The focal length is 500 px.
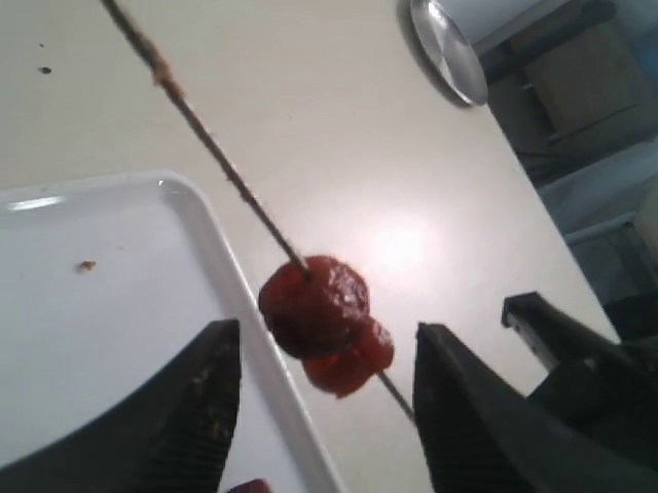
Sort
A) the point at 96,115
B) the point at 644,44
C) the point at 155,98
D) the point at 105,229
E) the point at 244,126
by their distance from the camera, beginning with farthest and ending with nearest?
the point at 644,44
the point at 244,126
the point at 155,98
the point at 96,115
the point at 105,229

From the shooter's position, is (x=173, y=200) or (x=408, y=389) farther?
(x=408, y=389)

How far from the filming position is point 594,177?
204.6 centimetres

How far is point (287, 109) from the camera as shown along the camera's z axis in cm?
43.7

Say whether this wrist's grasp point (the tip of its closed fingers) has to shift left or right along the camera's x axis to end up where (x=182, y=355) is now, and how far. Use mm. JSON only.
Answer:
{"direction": "left", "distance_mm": 29}

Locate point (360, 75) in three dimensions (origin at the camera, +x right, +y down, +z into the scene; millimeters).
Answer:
(36, -164, 561)

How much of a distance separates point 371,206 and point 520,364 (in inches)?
10.04

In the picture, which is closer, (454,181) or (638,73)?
(454,181)

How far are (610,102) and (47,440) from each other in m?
3.77

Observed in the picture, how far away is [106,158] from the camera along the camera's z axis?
29.2 centimetres

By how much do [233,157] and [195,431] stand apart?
298mm

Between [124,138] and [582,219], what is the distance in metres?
1.88

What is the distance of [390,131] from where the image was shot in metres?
0.56

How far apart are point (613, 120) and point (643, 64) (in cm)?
37.0

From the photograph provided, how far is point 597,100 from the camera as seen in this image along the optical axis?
335.0 cm

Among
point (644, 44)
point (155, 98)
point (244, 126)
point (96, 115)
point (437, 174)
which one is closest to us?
point (96, 115)

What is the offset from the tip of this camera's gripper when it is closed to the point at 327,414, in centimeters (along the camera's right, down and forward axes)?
(-0.2, 9.4, 21.5)

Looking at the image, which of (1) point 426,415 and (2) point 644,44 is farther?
(2) point 644,44

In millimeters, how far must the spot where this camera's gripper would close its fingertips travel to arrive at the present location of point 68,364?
171

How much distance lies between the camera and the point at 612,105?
331.2 centimetres

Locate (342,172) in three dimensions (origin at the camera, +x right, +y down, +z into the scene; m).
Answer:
(0.014, -0.047, 0.462)

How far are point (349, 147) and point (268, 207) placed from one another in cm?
14.4

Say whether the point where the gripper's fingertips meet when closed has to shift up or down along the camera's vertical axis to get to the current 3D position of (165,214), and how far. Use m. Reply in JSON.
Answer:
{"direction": "up", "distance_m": 0.037}

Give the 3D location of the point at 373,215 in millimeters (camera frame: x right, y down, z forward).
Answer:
(43, -8, 470)

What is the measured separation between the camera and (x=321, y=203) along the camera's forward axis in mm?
420

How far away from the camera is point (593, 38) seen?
10.789ft

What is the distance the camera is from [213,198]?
33.8 cm
